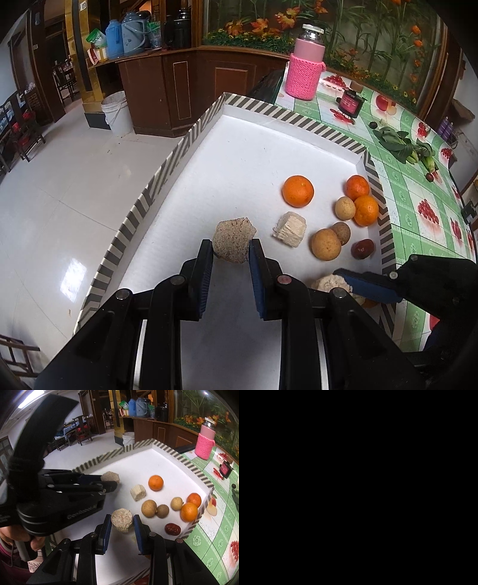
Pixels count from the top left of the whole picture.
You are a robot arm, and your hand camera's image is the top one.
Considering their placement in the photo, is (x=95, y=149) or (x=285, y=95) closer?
(x=285, y=95)

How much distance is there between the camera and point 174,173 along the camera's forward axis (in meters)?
0.160

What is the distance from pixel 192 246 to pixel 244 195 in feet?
0.222

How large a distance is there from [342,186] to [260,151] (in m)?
0.112

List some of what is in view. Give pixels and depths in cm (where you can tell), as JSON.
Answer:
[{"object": "pink knit-covered jar", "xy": [305, 72], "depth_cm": 30.7}, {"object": "green fruit-print tablecloth", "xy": [418, 192]}, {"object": "white bucket", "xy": [116, 112], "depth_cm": 128.4}, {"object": "red date", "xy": [362, 248], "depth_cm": 13.8}, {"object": "pale cut chunk", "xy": [290, 229], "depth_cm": 13.3}, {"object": "small dark jar", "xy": [350, 103], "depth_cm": 33.0}]

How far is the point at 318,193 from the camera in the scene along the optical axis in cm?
18.6

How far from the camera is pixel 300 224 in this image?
13.3 cm

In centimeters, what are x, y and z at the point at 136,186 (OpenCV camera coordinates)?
(-63.3, -7.1, 113.3)

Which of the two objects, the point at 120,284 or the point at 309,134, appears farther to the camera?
the point at 309,134

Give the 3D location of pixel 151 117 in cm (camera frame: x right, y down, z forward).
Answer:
(-64.4, -64.1, 130.8)

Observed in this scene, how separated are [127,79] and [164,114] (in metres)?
0.438

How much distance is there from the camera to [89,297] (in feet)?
0.236

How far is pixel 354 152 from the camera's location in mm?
218

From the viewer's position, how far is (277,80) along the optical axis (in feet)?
1.357

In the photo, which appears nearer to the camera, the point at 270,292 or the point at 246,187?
the point at 270,292

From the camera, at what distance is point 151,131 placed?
1.436 meters

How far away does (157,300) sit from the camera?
6.2cm

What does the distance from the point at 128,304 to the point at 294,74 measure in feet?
1.478
